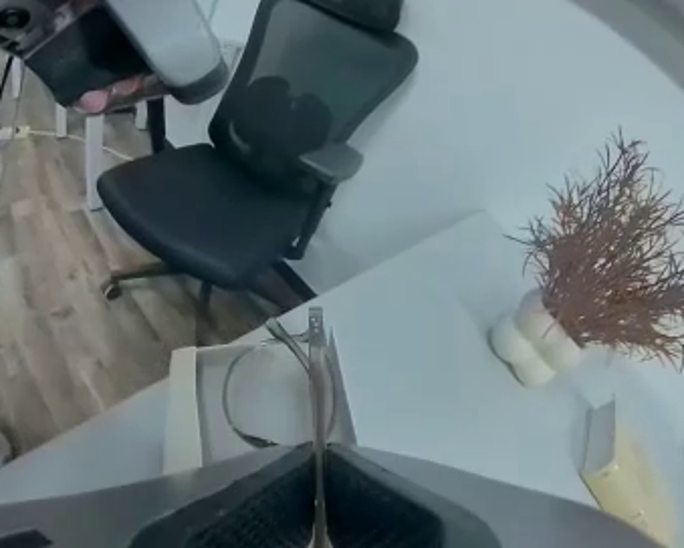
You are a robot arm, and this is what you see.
- Verify: the surface at x=89, y=246 has smaller depth from the camera than the white vase at x=539, y=337. (Y/N)
- N
- Tell me the distance from the viewpoint to the surface at x=366, y=331.
- approximately 26.5 centimetres
- Estimate depth: the surface at x=479, y=474.
- approximately 21.1 centimetres
- Tell me whether the surface at x=180, y=309 is closer to the camera than the surface at x=561, y=468. (Y/N)
- N
- How far do you reckon the surface at x=180, y=309 is from the white vase at x=539, y=337?
- approximately 107.9 centimetres
